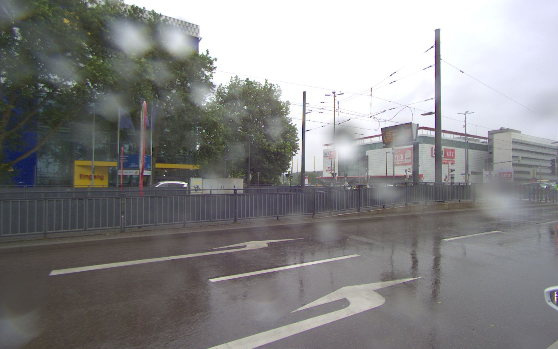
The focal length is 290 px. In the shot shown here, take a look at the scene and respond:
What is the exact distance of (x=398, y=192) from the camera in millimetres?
12226

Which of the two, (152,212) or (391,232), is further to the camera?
(391,232)

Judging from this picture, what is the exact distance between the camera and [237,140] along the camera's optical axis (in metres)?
40.1

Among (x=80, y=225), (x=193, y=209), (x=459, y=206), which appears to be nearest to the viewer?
(x=80, y=225)

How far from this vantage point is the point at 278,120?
149 ft

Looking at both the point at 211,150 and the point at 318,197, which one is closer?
the point at 318,197

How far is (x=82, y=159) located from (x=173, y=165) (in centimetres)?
1403

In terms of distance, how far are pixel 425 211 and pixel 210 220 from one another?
29.6ft

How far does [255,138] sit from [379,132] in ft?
85.4

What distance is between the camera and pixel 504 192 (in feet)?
56.7

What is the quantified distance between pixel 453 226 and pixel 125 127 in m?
37.0

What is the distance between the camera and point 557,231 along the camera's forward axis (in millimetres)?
8449

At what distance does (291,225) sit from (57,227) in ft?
18.5

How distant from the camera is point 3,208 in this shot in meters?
5.68

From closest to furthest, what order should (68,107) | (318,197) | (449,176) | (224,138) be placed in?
(318,197) → (68,107) → (449,176) → (224,138)

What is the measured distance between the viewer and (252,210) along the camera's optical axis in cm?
859

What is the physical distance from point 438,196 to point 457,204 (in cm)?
141

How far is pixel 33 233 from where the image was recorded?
236 inches

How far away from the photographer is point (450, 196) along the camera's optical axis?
1410cm

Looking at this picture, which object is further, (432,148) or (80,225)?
(432,148)

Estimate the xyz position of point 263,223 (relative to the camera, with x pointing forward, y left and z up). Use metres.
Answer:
(8.23, 0.51, -1.29)

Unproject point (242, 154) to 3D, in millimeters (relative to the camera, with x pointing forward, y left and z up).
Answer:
(40235, 5451, 2996)

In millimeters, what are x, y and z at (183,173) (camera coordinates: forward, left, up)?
(56282, 19246, 657)
